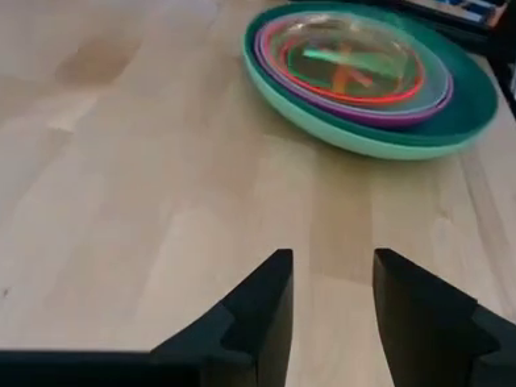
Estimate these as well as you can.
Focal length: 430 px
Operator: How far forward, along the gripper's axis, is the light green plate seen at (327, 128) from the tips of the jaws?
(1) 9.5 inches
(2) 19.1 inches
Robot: 1
